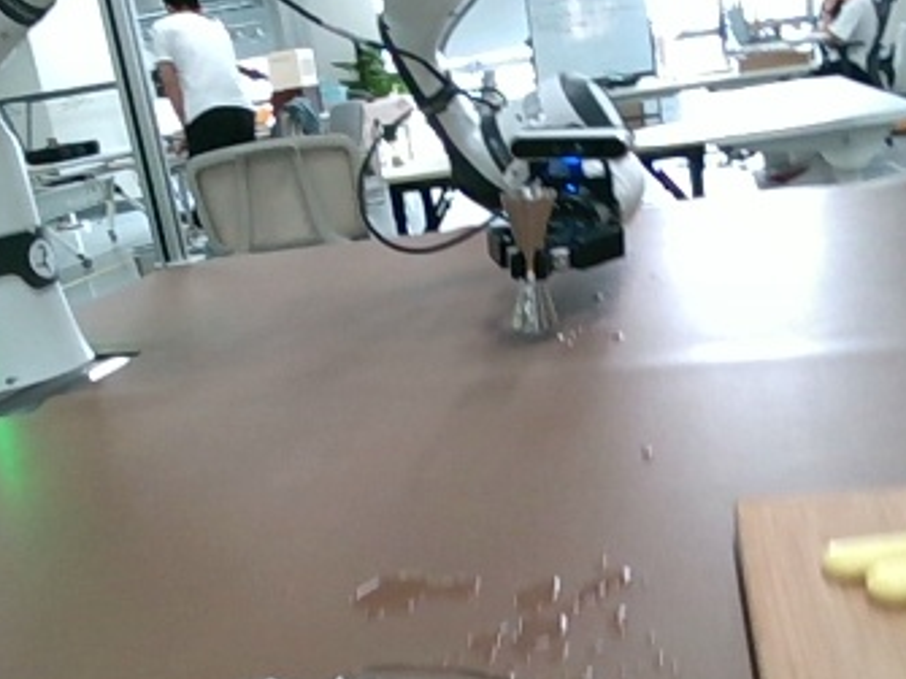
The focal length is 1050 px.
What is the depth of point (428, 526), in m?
0.585
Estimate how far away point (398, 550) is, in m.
0.560
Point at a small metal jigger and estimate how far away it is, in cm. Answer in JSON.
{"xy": [526, 204], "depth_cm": 93.8}
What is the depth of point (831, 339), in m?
0.802
